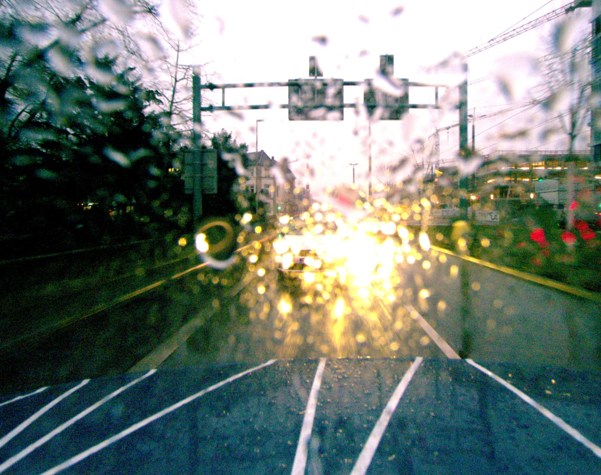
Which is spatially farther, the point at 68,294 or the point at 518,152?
the point at 518,152

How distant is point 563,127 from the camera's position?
632 cm

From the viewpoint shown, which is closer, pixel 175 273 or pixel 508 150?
pixel 175 273

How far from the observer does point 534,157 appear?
66111 mm

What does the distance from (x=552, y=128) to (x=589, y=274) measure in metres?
3.76

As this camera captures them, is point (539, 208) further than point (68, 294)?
Yes

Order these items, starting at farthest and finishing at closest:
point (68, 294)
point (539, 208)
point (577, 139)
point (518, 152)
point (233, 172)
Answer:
point (518, 152)
point (539, 208)
point (233, 172)
point (577, 139)
point (68, 294)

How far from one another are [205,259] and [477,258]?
30.8 feet

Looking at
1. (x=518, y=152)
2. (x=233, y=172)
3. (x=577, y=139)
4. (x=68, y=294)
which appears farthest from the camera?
(x=518, y=152)

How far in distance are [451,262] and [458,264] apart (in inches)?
15.4

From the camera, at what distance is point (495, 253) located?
31.9 ft

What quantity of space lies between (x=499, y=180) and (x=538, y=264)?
7607 centimetres

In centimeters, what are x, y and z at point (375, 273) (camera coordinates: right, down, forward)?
(210, 95, 770)

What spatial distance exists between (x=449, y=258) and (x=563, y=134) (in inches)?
184

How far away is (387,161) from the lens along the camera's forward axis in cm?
2574

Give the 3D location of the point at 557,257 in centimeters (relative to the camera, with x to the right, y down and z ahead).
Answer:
(832, 66, 852)

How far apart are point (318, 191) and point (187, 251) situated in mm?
5760

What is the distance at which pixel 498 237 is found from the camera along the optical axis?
14590 millimetres

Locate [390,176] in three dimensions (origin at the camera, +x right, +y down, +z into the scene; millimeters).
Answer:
(8568, -5722, 25796)

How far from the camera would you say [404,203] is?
5077 centimetres

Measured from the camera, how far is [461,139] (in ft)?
35.5

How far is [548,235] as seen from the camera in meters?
15.7

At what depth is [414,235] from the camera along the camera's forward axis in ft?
54.9
